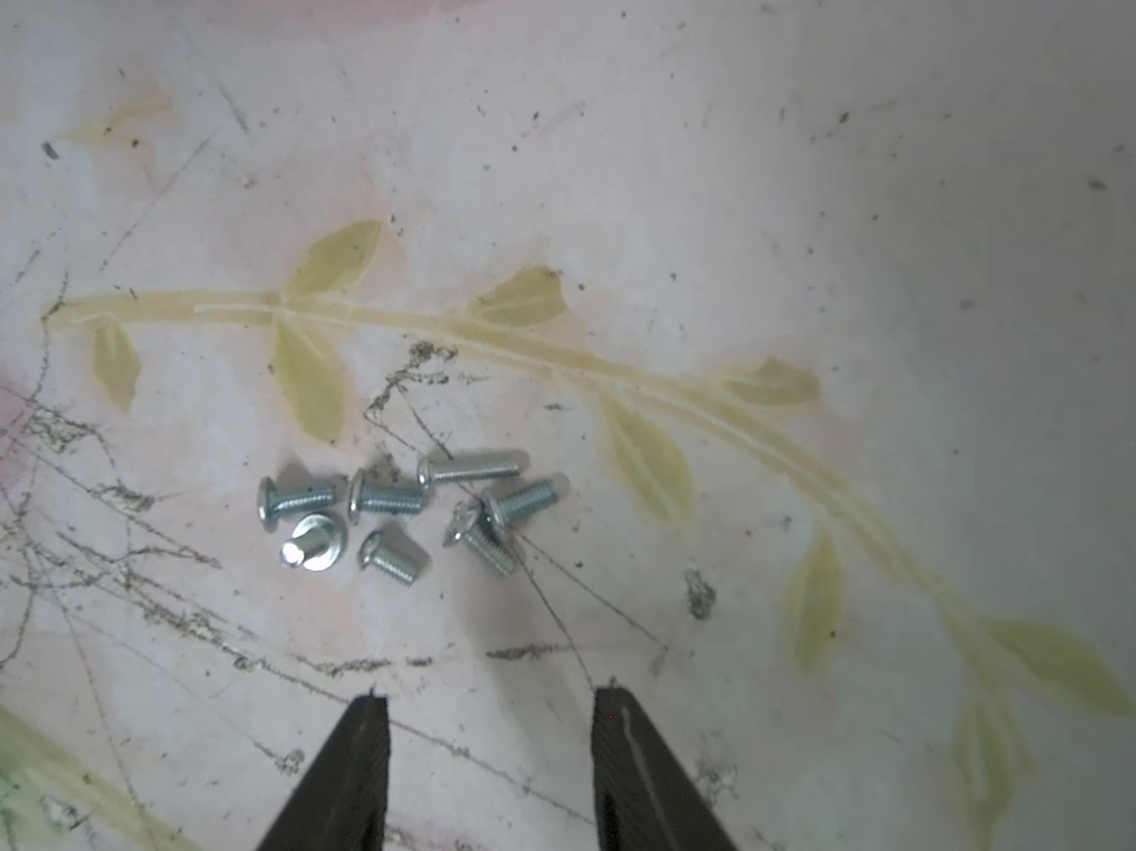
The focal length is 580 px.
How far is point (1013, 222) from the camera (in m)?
0.122
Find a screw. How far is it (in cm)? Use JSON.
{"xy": [381, 554], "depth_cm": 13.1}
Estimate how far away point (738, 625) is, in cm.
12.3
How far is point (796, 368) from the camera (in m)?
0.125
